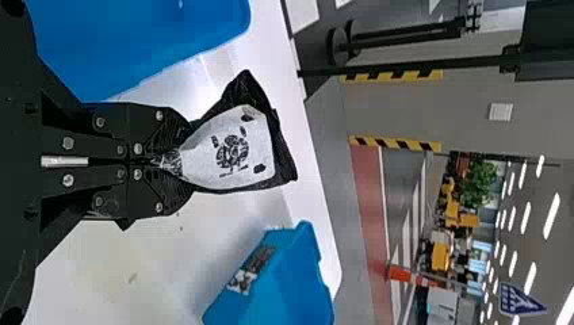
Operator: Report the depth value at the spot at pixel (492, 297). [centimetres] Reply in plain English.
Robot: The spot at pixel (492, 297) sits 780.0 centimetres from the camera.
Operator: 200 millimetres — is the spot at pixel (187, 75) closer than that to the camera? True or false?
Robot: False.
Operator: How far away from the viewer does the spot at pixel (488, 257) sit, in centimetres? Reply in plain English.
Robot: The distance between the lens and the spot at pixel (488, 257) is 861.0 centimetres.
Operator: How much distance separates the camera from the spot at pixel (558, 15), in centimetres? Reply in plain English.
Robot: The depth of the spot at pixel (558, 15) is 114.1 centimetres.
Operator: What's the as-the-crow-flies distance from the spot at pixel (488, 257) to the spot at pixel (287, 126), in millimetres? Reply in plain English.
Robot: The spot at pixel (287, 126) lies at a distance from the spot at pixel (488, 257) of about 10443 millimetres.
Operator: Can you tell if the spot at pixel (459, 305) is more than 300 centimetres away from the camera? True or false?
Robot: True.
